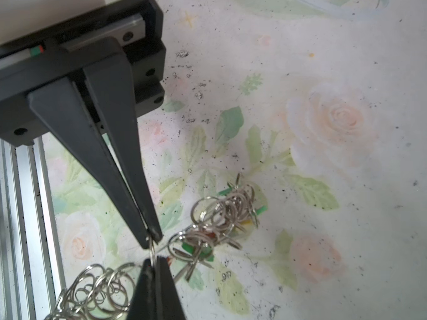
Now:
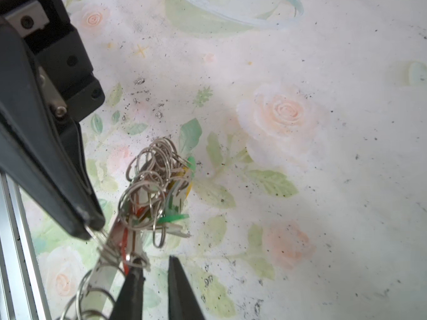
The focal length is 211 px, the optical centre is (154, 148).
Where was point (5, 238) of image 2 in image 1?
[25, 192]
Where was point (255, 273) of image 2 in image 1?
[277, 279]
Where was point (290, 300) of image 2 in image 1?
[308, 312]
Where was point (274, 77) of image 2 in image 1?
[337, 77]
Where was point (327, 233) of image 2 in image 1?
[362, 256]
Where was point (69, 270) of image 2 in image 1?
[86, 236]
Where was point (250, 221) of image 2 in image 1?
[281, 227]
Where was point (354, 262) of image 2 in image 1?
[385, 291]
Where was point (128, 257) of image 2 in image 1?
moved
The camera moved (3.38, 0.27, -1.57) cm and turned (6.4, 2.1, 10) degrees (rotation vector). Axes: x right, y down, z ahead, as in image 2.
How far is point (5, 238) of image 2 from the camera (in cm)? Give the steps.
Same point in image 1: (25, 192)
Lens distortion: small, but non-square pixels can throw off triangulation
Depth: about 30.4 cm
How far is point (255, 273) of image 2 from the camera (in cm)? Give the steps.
Same point in image 1: (277, 279)
Lens distortion: small, but non-square pixels can throw off triangulation
Depth: about 22.6 cm
